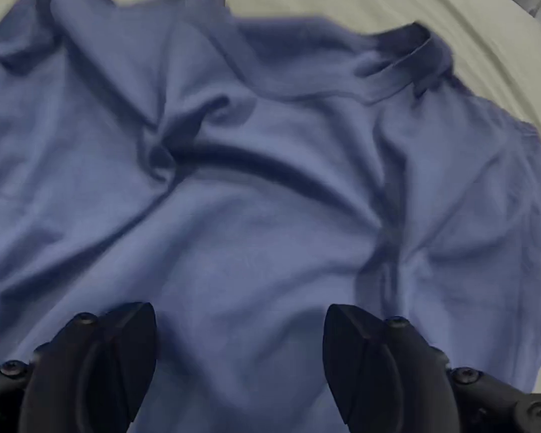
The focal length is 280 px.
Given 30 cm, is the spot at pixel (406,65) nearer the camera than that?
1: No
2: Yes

2

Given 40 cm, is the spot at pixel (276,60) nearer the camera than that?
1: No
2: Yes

2

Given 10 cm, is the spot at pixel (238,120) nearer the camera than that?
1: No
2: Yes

1

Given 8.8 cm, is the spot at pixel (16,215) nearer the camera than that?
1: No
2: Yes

1

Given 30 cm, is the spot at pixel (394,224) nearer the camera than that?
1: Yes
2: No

1

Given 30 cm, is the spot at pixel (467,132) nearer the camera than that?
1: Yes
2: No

1

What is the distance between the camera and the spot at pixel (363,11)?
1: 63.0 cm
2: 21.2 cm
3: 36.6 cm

2

